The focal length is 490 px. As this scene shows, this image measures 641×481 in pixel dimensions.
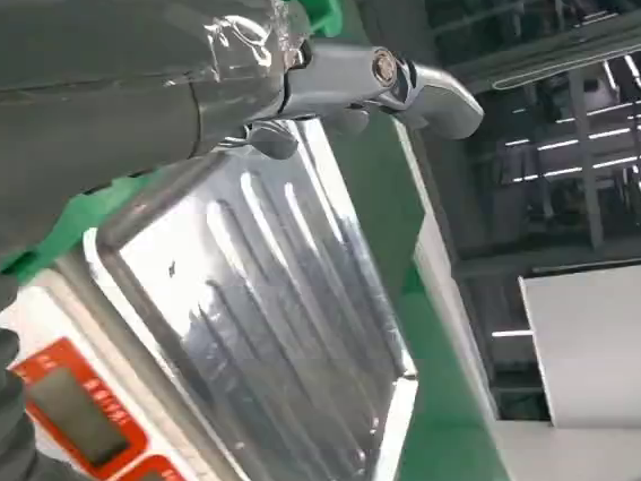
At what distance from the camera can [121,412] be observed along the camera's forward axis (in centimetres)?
21.2

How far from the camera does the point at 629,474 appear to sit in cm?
253.8

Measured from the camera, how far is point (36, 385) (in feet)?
0.631

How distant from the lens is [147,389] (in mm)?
217

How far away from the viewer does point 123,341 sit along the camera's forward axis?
20.9 centimetres

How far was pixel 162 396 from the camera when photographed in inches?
8.72

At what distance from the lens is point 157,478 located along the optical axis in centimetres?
22.6
